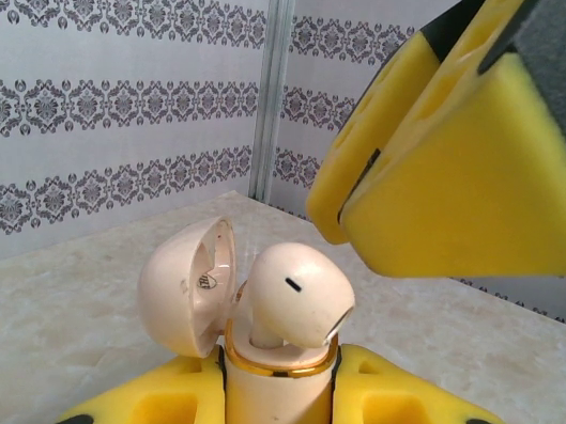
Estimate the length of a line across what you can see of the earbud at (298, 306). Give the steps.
Real size ≈ 1.7 cm
Edge pixels: (297, 243), (300, 346)
Size in the image = √((300 - 297)² + (346 - 243)²) = 103 px
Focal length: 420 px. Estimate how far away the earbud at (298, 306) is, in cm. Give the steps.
Depth = focal length × real size / size in the image = 420 × 1.7 / 103 = 6.9 cm
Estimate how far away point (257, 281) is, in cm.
7.1
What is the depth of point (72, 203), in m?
0.632
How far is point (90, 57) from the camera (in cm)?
58.4
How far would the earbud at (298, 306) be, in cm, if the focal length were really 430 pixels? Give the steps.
Depth = focal length × real size / size in the image = 430 × 1.7 / 103 = 7.1 cm
